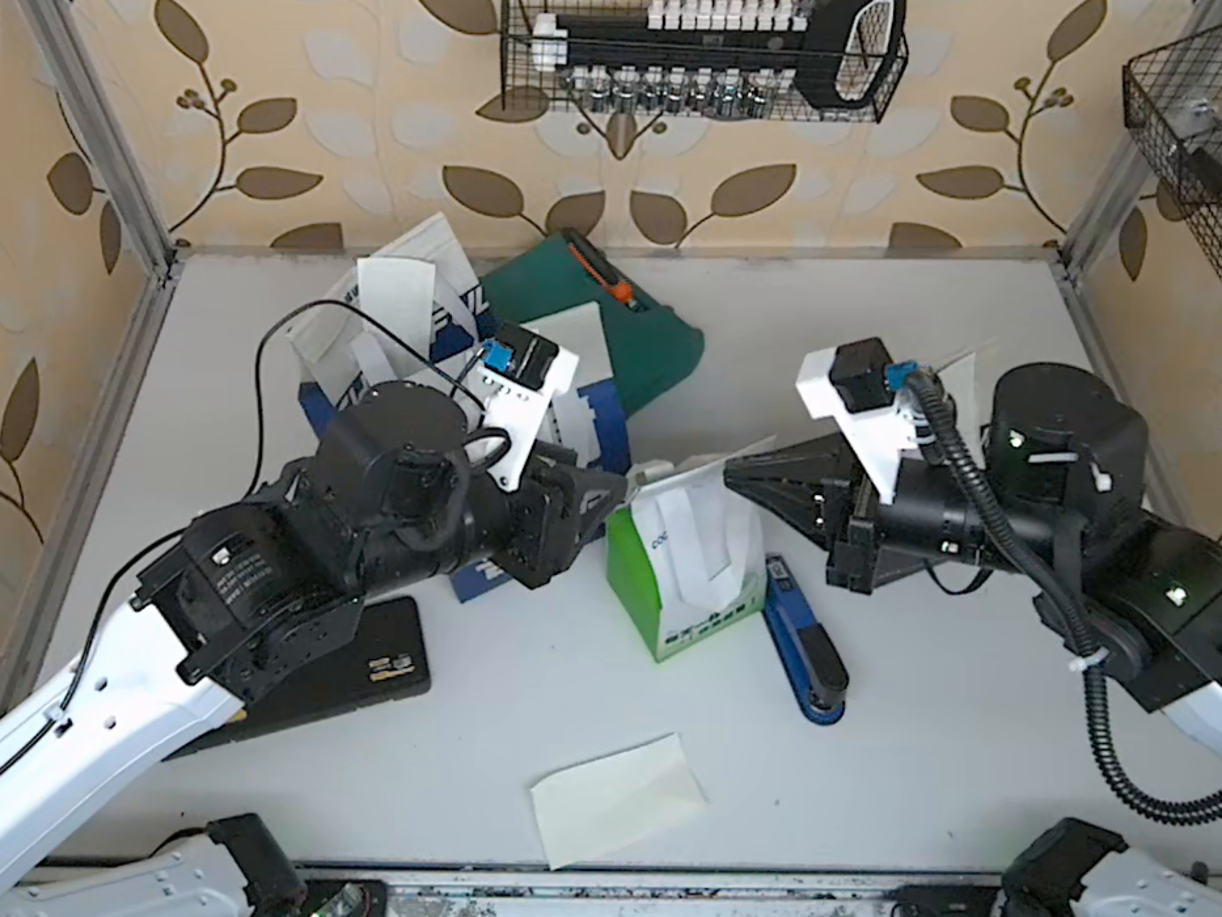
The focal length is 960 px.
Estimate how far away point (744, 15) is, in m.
0.834
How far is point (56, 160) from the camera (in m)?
1.050
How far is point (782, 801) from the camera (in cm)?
82.0
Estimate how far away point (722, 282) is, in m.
1.206
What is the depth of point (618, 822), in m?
0.804
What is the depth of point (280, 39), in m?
1.032
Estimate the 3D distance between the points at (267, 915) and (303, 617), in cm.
33.7
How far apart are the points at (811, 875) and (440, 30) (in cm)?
86.6
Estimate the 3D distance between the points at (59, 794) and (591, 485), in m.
0.310
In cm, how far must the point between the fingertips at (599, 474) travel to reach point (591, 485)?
6.8
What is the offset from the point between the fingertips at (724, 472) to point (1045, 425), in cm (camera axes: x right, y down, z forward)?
13.5, -4.2, -14.6
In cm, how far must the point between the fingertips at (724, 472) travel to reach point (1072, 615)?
21.3
